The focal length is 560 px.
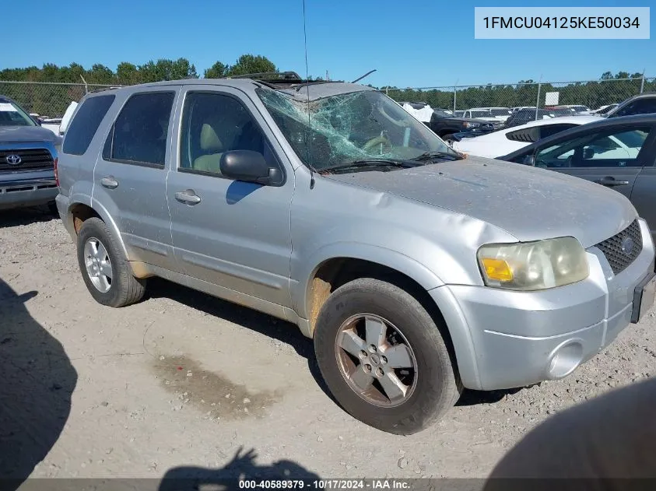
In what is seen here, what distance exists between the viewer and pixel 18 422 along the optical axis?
3.27 meters

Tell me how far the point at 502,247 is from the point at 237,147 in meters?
1.97

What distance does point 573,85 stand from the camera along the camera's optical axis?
17.0m

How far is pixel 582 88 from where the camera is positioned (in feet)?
56.6

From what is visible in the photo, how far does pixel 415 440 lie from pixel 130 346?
7.79 feet

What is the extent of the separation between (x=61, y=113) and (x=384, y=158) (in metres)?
17.4

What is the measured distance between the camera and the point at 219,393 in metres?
3.59

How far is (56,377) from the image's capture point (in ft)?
12.5

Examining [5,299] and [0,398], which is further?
[5,299]

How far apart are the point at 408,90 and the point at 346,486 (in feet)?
64.9

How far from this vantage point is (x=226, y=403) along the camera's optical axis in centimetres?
347

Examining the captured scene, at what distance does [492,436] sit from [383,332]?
84cm

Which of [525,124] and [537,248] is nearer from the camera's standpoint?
[537,248]

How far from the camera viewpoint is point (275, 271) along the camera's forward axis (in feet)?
11.2

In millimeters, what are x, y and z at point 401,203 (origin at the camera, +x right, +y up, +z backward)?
(372, 214, -2869)

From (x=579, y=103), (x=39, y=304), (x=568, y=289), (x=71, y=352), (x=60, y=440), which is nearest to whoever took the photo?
(x=568, y=289)

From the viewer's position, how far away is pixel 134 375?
3.85 meters

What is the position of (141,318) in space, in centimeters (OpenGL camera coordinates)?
(-160, -63, -483)

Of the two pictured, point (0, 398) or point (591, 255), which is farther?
point (0, 398)

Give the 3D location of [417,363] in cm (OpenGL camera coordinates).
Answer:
(45, -59, -282)

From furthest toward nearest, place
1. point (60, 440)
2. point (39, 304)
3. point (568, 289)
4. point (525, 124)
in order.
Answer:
point (525, 124)
point (39, 304)
point (60, 440)
point (568, 289)

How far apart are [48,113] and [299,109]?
58.0 ft

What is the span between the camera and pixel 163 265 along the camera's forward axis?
4.36 m
